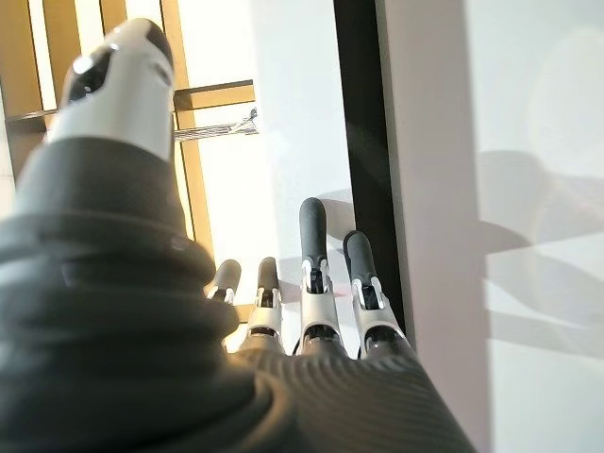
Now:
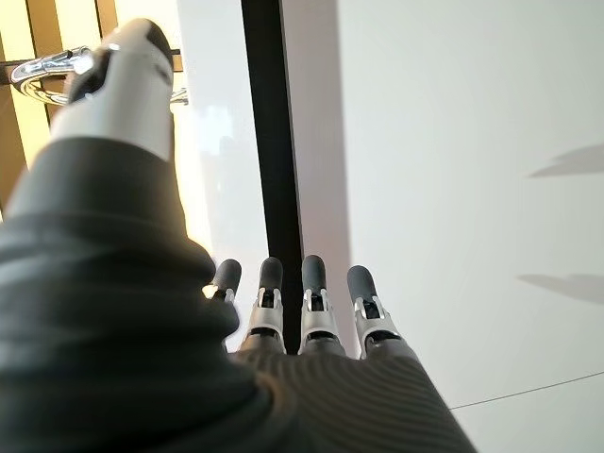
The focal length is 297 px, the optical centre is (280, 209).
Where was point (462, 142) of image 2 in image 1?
out of view
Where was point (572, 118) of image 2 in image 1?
out of view
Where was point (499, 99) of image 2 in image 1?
out of view
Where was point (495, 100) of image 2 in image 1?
out of view
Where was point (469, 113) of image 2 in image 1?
out of view
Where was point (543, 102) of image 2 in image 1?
out of view
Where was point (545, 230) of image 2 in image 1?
out of view
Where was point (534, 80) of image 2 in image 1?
out of view
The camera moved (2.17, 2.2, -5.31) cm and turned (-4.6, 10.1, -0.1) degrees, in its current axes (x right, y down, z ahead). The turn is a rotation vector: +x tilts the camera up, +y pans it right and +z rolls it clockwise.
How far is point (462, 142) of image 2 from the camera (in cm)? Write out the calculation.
Same point in image 1: out of view, so can't triangulate
Depth: about 23.4 cm
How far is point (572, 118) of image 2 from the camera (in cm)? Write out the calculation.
Same point in image 1: out of view, so can't triangulate
Depth: about 23.6 cm
